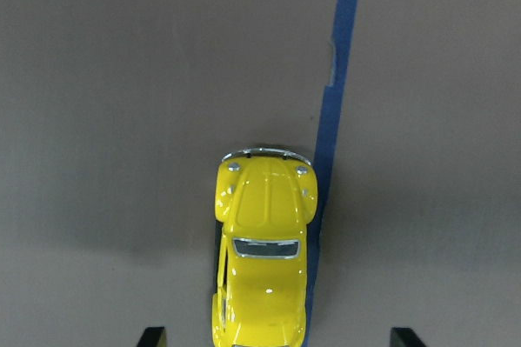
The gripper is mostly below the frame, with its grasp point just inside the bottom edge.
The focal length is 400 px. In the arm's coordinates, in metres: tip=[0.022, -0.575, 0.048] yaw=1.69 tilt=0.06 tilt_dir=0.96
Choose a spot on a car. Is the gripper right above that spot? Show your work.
Car: pixel (266, 187)
Going straight down, the gripper lands at: (271, 317)
Gap right in the picture: about 0.000 m
Gap up in the picture: about 0.057 m
Picture right, in the arm's axes = (cos(yaw), sin(yaw)) = (cos(1.69), sin(1.69)) = (-0.119, 0.993)
Picture up, in the arm's axes = (-sin(yaw), cos(yaw)) = (-0.993, -0.119)
Move = gap right * picture right + gap up * picture up = 0.000 * (-0.119, 0.993) + 0.057 * (-0.993, -0.119) = (-0.057, -0.007) m
Target = tip + move = (0.022, -0.575) + (-0.057, -0.007) = (-0.035, -0.582) m
Distance to move = sqrt((-0.057)^2 + (-0.007)^2) = 0.057 m
Lined up (within 0.02 m)? 0.057 >= 0.02, so no
